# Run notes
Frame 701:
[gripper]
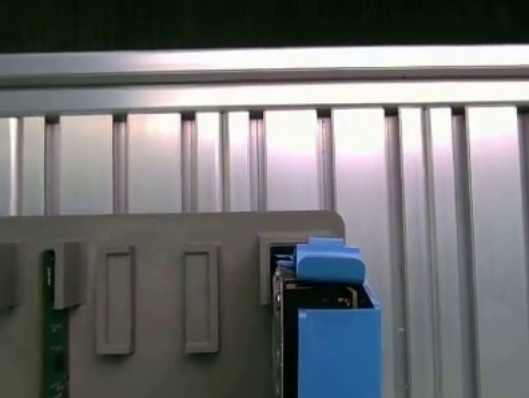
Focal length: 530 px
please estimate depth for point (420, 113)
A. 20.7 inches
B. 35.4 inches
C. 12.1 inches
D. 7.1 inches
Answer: C
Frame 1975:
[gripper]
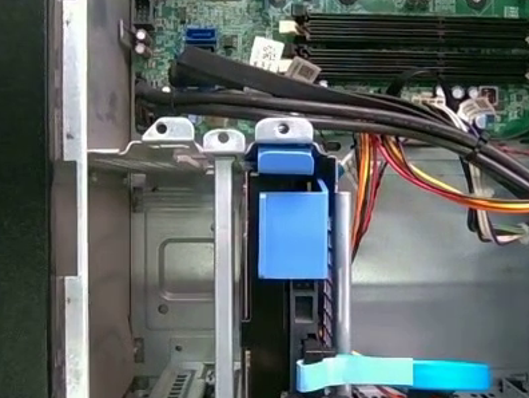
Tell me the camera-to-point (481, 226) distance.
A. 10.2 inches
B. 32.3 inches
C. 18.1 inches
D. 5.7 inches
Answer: A
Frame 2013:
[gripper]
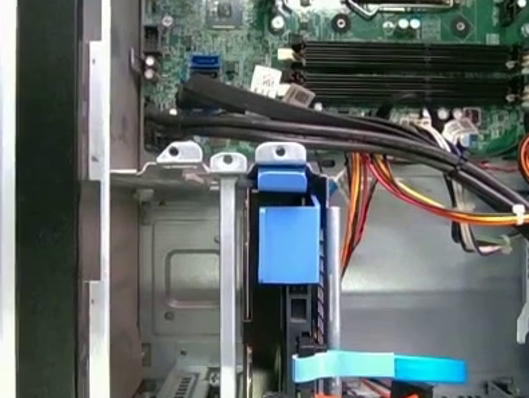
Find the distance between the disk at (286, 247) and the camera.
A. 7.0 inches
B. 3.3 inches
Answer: A
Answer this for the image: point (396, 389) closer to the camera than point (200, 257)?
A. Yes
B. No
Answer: A
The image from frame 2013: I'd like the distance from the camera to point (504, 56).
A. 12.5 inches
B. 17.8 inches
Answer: A
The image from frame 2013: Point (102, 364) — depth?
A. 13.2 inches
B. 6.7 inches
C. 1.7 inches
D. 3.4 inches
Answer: B
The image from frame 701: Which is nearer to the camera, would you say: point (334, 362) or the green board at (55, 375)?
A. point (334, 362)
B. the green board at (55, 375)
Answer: A
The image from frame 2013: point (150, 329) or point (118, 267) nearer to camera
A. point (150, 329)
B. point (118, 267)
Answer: B
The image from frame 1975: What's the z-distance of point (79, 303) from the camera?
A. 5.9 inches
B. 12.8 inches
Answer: A
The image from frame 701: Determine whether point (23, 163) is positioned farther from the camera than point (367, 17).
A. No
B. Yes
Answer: A
